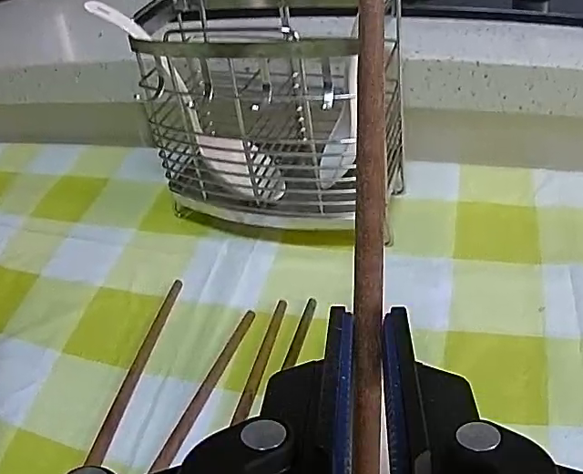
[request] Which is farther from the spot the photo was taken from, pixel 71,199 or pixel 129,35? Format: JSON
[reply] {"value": "pixel 71,199"}
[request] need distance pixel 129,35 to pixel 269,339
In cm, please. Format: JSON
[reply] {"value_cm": 19.6}
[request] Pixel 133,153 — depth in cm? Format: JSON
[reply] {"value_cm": 49.3}
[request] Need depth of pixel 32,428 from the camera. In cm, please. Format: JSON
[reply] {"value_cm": 29.0}
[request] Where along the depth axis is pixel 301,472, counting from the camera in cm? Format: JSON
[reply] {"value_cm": 7.8}
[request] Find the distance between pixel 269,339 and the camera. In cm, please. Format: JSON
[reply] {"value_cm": 31.9}
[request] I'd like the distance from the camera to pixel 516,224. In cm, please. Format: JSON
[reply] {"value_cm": 35.8}
